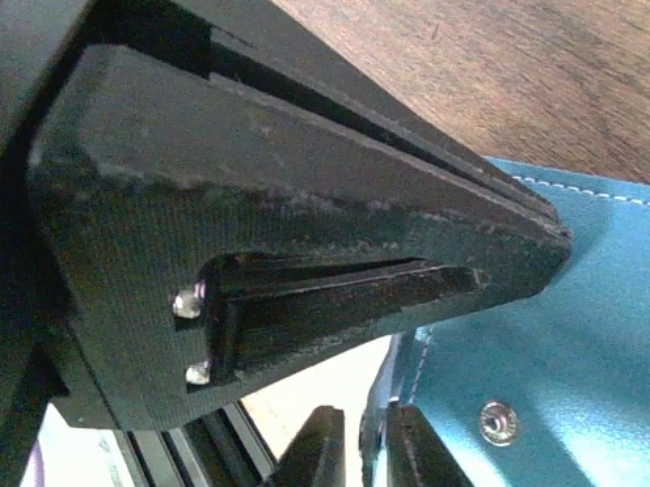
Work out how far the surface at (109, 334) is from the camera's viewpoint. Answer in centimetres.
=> The camera is 6.5 cm from the surface at (109, 334).
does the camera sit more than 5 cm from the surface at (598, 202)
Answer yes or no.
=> yes
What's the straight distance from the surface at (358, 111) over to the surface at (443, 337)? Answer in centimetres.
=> Around 5.4 cm.
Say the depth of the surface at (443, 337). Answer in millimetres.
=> I'd say 105 mm.
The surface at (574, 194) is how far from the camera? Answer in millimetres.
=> It's 83 mm away.
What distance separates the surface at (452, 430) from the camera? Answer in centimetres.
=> Roughly 9.8 cm from the viewpoint.
